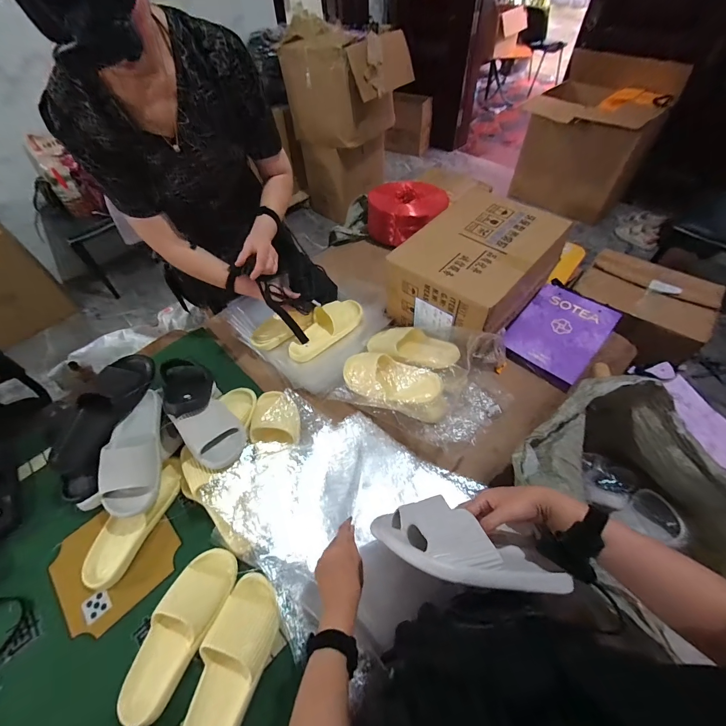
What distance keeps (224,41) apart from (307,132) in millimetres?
1427

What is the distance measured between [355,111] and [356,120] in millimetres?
39

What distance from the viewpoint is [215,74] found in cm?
63.4

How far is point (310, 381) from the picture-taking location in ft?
2.771

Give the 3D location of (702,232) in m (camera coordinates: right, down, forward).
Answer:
(1.696, -0.652, 1.679)

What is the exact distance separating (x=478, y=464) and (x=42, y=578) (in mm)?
894

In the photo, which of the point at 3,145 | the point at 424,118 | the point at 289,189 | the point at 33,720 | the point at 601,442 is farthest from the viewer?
the point at 424,118

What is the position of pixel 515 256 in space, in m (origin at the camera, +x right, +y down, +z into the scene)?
(0.339, -0.238, 0.749)

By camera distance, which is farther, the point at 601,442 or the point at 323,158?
the point at 323,158

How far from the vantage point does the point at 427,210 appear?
112.0 centimetres

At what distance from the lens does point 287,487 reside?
68.0 centimetres

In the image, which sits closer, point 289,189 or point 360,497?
point 360,497

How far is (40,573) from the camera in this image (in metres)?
0.641

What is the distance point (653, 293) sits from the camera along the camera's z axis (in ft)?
3.869

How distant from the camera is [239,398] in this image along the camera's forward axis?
2.671 ft

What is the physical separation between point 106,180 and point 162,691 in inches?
35.64

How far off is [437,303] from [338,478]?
17.39 inches

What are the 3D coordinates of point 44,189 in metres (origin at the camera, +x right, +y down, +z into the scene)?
(-1.524, -0.832, 1.613)

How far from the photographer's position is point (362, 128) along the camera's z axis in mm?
1766

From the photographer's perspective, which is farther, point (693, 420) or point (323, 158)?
point (323, 158)

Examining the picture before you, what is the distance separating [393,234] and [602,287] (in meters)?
0.847

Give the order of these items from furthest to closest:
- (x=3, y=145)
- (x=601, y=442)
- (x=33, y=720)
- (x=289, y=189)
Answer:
(x=3, y=145) → (x=289, y=189) → (x=601, y=442) → (x=33, y=720)

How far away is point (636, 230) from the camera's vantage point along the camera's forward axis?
176.0cm
